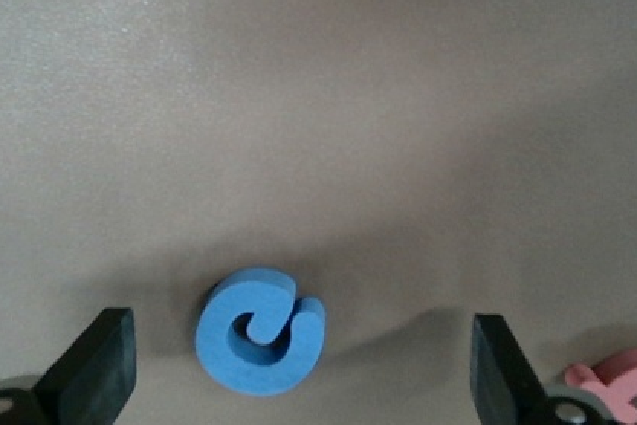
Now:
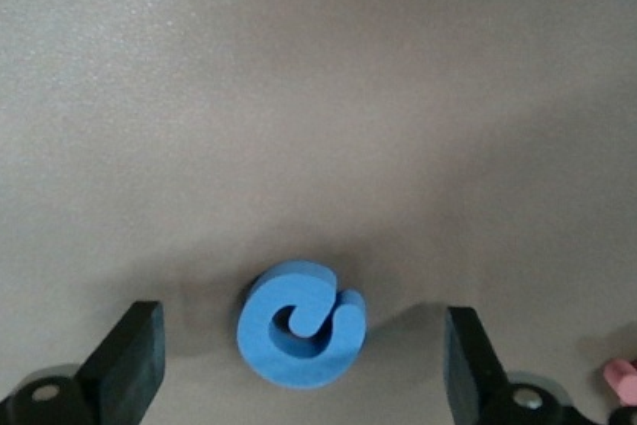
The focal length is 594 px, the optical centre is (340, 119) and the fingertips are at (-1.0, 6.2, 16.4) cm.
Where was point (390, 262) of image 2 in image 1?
[349, 268]
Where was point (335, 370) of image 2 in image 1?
[294, 377]
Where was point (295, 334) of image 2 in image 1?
[253, 341]
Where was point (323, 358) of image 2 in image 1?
[281, 365]
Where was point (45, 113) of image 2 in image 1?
out of view
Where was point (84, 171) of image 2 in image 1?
[41, 179]
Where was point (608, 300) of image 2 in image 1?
[570, 305]
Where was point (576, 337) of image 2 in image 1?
[538, 341]
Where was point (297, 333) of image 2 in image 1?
[255, 340]
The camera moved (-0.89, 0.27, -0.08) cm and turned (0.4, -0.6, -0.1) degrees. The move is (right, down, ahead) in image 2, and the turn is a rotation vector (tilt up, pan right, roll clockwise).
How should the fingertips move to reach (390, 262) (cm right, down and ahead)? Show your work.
Same point in image 1: (349, 268)
Lens distortion: small
Without the rotation = (349, 268) rotated by (-0.4, 0.6, 0.1) degrees = (355, 272)
Shift in x = 355 − 390 = -35 px
Pixels from centre = 355 − 340 = 15 px
Depth = (focal length × move right − pixels from centre × move ahead) / shift = (594 × (-0.89) − 15 × (-0.08)) / (-35) = (-528.66 − (-1.2)) / (-35) = -527.46 / (-35) = 15.1 cm
Right of the camera = (x − centre x) × depth / focal length = (390 − 340) × 15.1 / 594 = 1.3 cm
Down from the camera = (y − centre y) × depth / focal length = (262 − 119) × 15.1 / 594 = 3.6 cm
From the fingertips = (right, down, depth) − fingertips = (1.3, 3.6, 15.1) − (-1.0, 6.2, 16.4) = (2.3, -2.6, -1.3) cm
Would the fingertips close on that exact spot? no
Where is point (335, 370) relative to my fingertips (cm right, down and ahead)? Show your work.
Same point in image 1: (294, 377)
Lens distortion: small
Without the rotation = (294, 377) rotated by (-0.4, 0.6, 0.1) degrees = (300, 382)
Shift in x = 300 − 335 = -35 px
Pixels from centre = 300 − 340 = -40 px
Depth = (focal length × move right − pixels from centre × move ahead) / shift = (594 × (-0.89) − (-40) × (-0.08)) / (-35) = (-528.66 − 3.2) / (-35) = -531.86 / (-35) = 15.2 cm
Right of the camera = (x − centre x) × depth / focal length = (335 − 340) × 15.2 / 594 = -0.1 cm
Down from the camera = (y − centre y) × depth / focal length = (370 − 119) × 15.2 / 594 = 6.4 cm
From the fingertips = (right, down, depth) − fingertips = (-0.1, 6.4, 15.2) − (-1.0, 6.2, 16.4) = (0.9, 0.2, -1.2) cm
Would the fingertips close on that exact spot? yes
